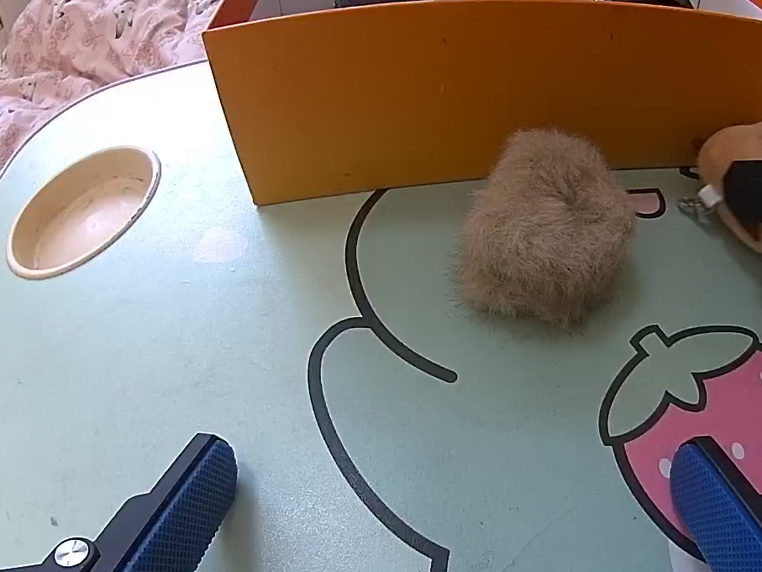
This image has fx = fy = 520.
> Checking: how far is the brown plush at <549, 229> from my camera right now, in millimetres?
122 millimetres
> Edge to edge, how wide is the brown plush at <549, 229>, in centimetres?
4 centimetres
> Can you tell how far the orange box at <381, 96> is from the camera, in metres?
0.14 metres
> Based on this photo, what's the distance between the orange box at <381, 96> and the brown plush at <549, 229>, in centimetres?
6 centimetres
